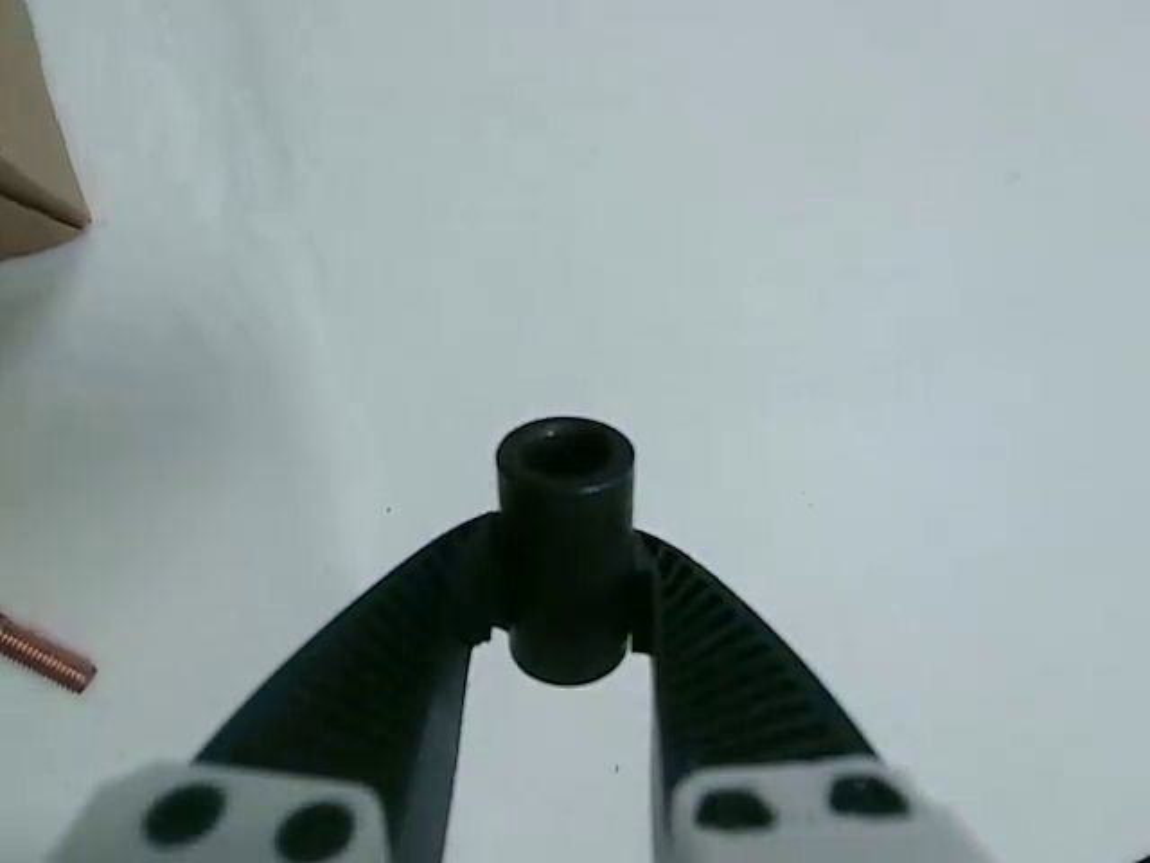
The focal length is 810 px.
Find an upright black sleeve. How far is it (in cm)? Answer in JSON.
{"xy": [566, 540], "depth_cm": 11.9}
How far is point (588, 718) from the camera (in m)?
0.264
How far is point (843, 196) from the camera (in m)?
0.276
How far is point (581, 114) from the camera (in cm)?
26.2
